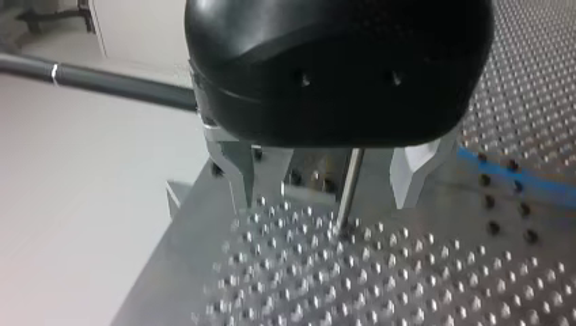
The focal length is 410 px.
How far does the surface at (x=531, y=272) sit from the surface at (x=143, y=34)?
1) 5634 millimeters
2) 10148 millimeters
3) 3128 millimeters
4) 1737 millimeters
4
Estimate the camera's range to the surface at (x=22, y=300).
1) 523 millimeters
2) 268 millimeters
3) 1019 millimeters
3
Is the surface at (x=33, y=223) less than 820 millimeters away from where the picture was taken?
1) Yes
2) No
2
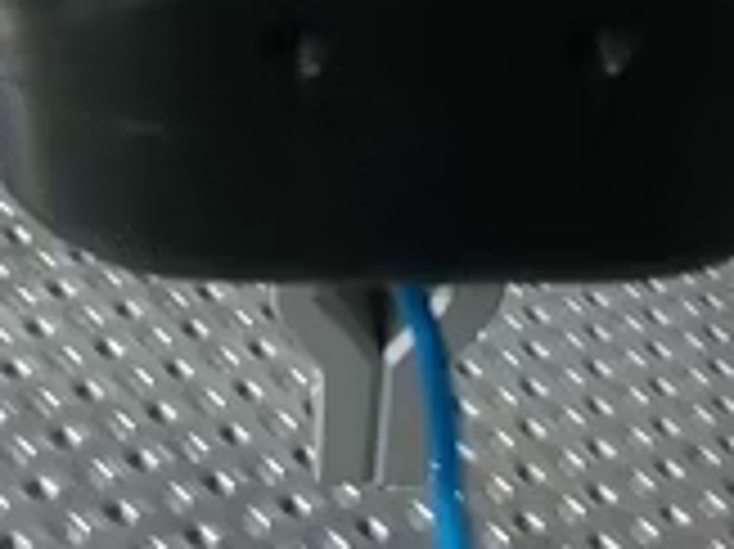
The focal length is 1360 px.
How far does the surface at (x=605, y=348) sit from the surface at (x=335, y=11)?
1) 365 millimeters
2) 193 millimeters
1
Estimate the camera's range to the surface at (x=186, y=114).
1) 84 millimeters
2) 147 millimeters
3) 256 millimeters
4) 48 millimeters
1
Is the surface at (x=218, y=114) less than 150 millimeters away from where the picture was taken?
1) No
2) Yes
2
